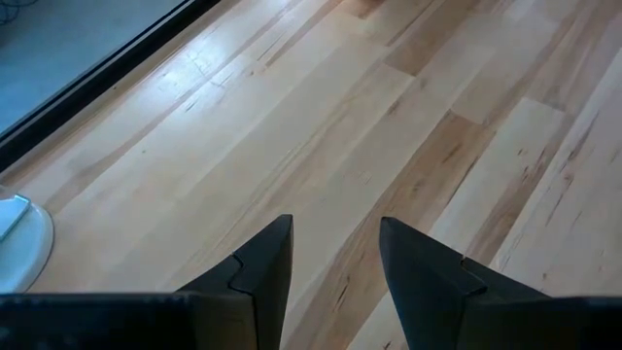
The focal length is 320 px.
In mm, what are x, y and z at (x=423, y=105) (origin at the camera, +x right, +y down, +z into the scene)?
(101, -66, 288)

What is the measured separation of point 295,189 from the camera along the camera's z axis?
0.867ft

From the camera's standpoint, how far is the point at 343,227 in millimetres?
244

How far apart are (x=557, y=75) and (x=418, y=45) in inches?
5.04

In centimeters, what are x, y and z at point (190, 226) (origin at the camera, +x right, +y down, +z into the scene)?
(-10.2, 4.0, 26.1)

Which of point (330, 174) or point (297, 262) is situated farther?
point (330, 174)

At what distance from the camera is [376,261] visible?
22.9cm

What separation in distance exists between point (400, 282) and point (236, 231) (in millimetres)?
187

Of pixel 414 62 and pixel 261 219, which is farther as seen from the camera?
pixel 414 62

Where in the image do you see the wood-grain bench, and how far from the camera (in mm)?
(389, 126), 281 mm

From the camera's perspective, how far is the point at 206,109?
321mm

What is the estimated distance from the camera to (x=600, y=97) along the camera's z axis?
0.873 feet

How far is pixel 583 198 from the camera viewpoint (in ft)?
0.752

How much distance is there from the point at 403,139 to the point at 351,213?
0.269 feet

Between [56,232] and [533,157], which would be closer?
[533,157]

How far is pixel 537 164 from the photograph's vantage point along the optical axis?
0.246 m

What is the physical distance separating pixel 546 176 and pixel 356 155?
14.8cm

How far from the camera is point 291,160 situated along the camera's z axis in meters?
0.278
